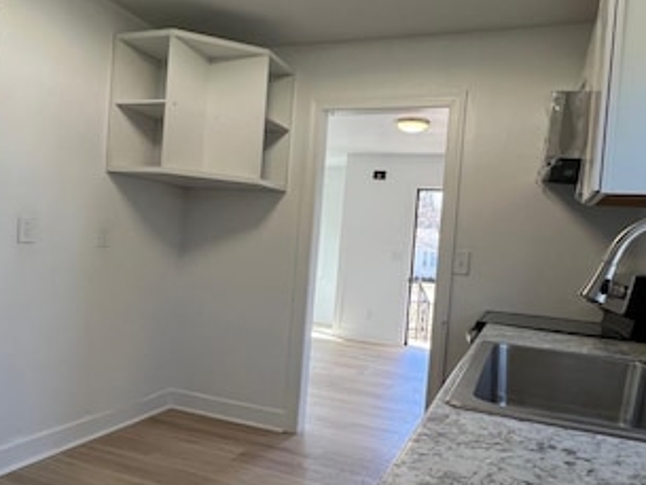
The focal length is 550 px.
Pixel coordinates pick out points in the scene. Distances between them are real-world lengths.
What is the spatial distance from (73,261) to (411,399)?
8.85 ft

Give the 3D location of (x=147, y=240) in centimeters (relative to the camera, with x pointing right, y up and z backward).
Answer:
(-104, 0, -326)

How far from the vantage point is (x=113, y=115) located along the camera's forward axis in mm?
2937

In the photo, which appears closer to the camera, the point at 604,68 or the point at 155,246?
the point at 604,68

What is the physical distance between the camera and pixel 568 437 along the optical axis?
2.87 ft

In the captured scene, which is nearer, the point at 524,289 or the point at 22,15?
the point at 22,15

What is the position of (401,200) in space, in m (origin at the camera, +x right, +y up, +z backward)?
(0.95, 0.50, -6.80)

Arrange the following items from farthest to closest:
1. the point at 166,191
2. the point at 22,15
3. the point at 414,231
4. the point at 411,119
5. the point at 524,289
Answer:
1. the point at 414,231
2. the point at 411,119
3. the point at 166,191
4. the point at 524,289
5. the point at 22,15

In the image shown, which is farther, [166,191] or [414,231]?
[414,231]

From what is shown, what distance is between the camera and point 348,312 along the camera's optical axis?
6.88m

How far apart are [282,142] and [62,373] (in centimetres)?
175

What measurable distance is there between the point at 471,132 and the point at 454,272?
0.75 m

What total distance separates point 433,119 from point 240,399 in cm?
294

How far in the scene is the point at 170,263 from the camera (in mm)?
3478

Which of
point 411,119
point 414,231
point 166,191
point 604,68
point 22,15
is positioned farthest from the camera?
point 414,231

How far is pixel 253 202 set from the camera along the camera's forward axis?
3.38 metres

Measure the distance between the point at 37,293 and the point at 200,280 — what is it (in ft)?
3.53

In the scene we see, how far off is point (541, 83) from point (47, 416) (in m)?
2.98

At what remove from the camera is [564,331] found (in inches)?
86.4

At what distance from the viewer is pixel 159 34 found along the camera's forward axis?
2888 millimetres

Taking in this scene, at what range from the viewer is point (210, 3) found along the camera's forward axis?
2855mm

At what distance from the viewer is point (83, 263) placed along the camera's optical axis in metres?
2.82

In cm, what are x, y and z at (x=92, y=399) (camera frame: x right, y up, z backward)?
(-125, -85, -294)
